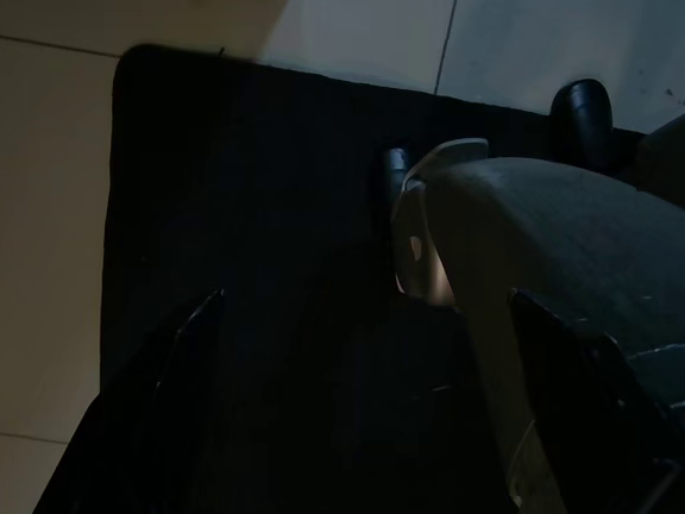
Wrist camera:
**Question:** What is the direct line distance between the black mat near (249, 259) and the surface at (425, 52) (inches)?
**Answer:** 13.5 inches.

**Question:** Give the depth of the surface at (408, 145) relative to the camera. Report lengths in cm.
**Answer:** 59.2 centimetres.

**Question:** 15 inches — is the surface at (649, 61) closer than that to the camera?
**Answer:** Nope.

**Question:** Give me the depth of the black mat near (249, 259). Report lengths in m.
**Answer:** 0.629 metres.

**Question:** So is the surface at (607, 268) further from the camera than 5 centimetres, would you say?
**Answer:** Yep.

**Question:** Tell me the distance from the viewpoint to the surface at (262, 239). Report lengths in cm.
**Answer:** 62.4 centimetres.

